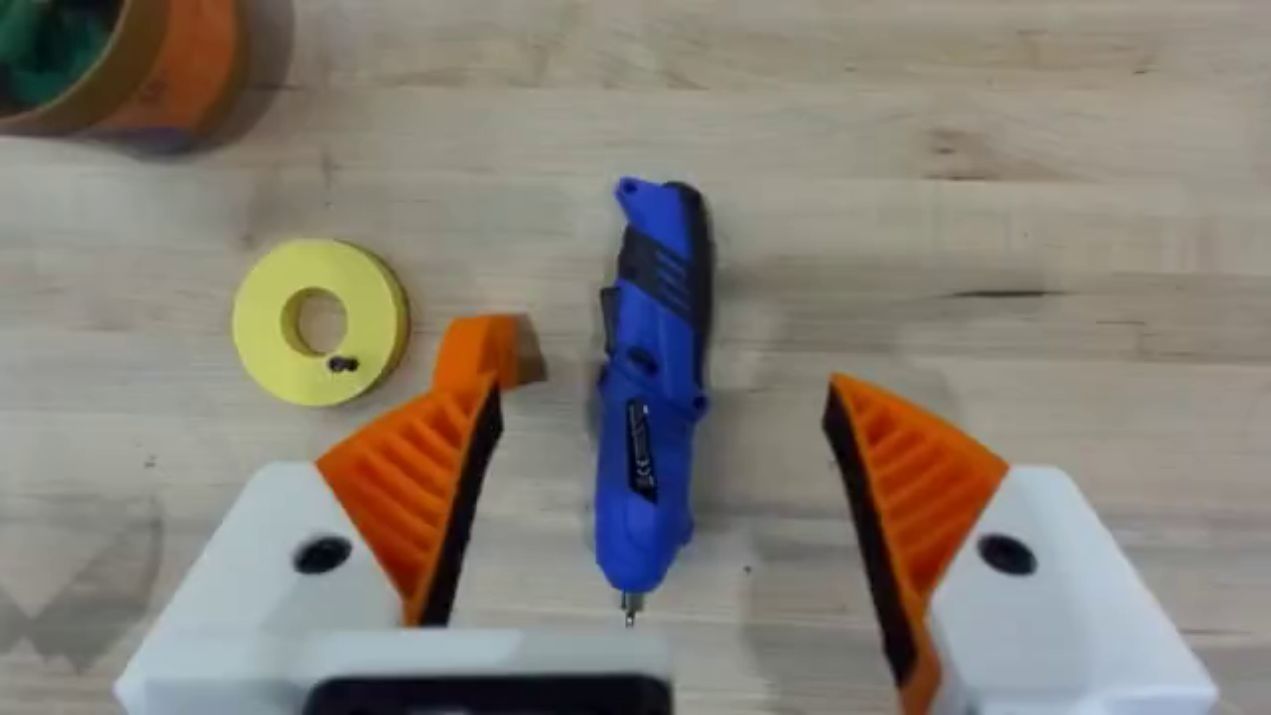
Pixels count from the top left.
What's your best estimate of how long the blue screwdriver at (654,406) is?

Around 21.4 cm, longest side.

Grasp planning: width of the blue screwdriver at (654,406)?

About 5.3 cm, judging by the image.

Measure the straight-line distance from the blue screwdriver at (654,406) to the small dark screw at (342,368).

Straight line: 16.0 cm.

